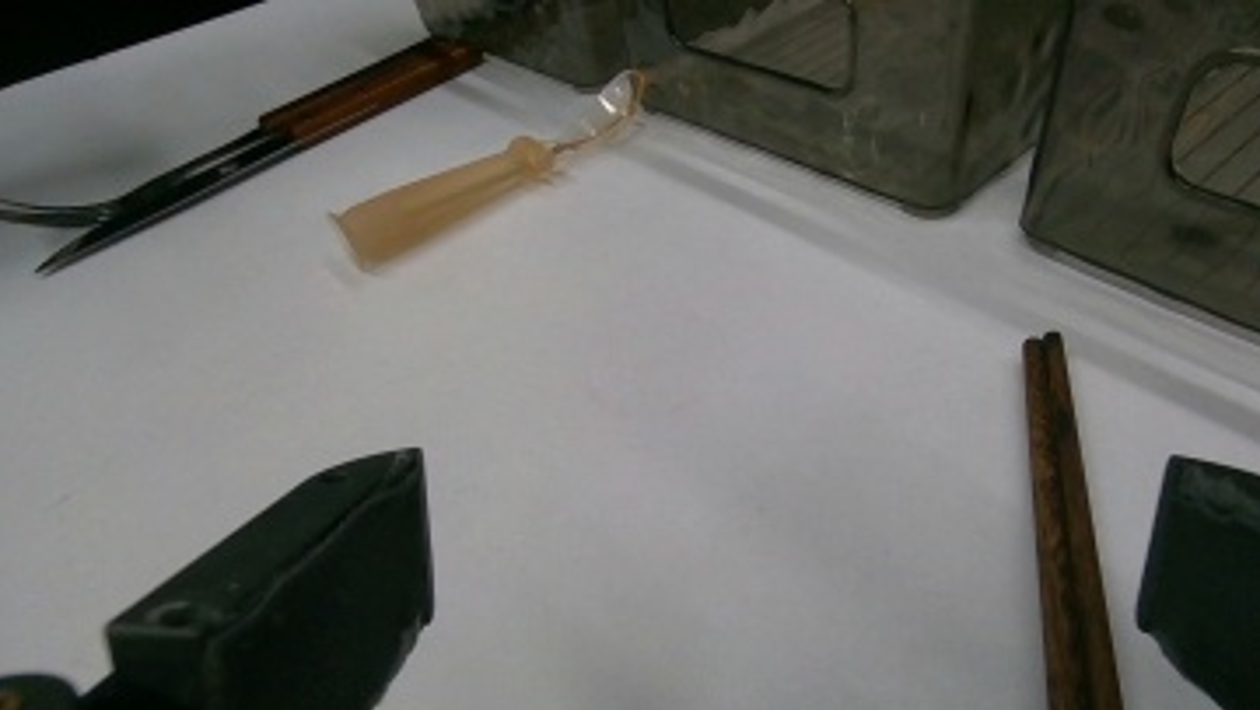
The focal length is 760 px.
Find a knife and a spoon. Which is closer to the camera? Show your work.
Knife: pixel (306, 120), depth ~ 33.1 cm
Spoon: pixel (404, 215), depth ~ 25.6 cm
Comparison: 25.6 < 33.1
Closer: spoon
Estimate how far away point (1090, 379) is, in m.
0.183
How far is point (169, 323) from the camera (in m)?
0.255
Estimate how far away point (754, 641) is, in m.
0.150
